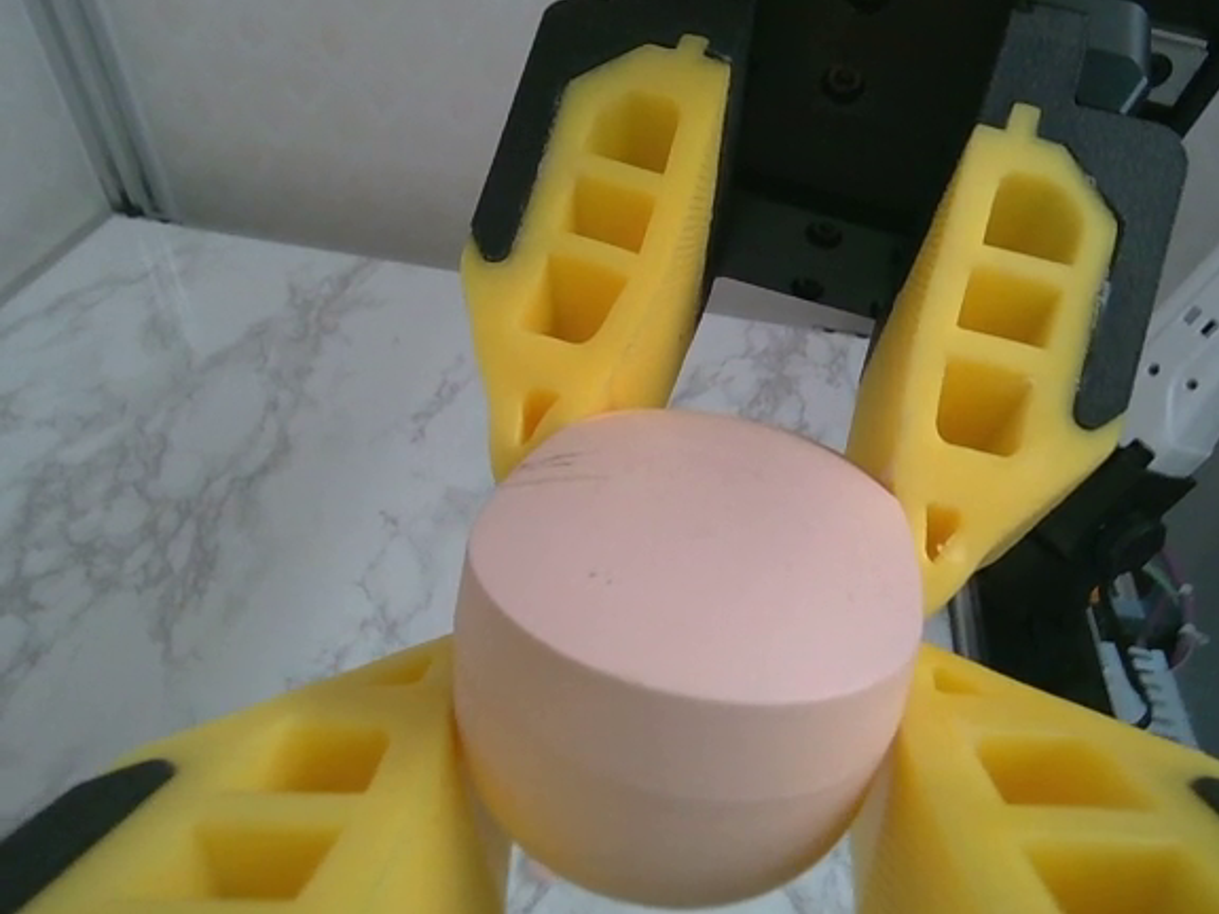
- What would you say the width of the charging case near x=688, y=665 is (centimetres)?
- It's about 3.8 cm across.
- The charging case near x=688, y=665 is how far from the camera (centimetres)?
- 6.0 cm.
